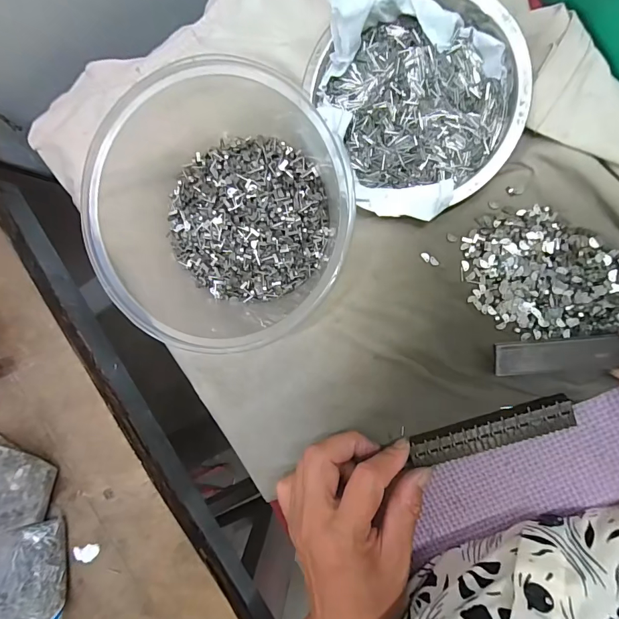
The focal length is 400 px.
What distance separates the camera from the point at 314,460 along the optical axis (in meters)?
0.235

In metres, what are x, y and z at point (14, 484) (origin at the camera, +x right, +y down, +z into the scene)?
(-0.192, 0.114, 0.258)

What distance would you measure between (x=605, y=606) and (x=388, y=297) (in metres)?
0.185

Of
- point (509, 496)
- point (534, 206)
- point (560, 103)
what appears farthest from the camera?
point (509, 496)

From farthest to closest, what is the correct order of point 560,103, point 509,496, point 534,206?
point 509,496 > point 534,206 > point 560,103

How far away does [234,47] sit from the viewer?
260mm

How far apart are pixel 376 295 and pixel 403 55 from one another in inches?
5.61

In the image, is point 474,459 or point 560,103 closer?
point 560,103

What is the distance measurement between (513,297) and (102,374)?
10.87 inches

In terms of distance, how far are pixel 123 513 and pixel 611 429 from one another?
32.3cm

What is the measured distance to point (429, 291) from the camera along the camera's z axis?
248 mm

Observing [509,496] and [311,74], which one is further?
[509,496]

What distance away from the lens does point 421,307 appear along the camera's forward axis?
0.250 m

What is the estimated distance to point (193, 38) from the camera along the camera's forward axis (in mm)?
272

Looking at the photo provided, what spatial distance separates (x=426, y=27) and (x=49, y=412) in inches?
13.42

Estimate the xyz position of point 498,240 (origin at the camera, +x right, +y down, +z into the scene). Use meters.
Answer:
(0.113, -0.041, 0.236)

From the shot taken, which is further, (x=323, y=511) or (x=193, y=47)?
(x=193, y=47)

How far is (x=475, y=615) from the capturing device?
0.187 m

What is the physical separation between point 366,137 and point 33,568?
0.358 meters

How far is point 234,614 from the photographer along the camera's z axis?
27.1 centimetres

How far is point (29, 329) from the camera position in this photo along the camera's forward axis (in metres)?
0.271

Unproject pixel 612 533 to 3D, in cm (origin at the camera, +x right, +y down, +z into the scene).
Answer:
(16.2, 12.0, 21.2)

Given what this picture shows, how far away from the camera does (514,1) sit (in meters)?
0.223
